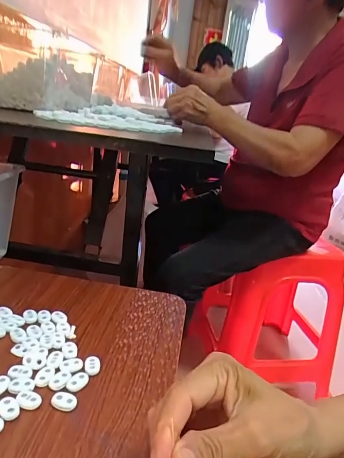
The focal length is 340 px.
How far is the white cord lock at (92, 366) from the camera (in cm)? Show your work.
Edges: (92, 355), (92, 376)
True span ≈ 2.1 cm
Span in pixels = 376 - 355 = 21 px
Depth = focal length * true span / span in pixels = 340 * 2.1 / 21 = 34.0 cm
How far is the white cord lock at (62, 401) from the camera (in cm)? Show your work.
Edges: (50, 401), (77, 401)
True span ≈ 2.4 cm
Span in pixels = 77 - 50 = 27 px
Depth = focal length * true span / span in pixels = 340 * 2.4 / 27 = 30.2 cm
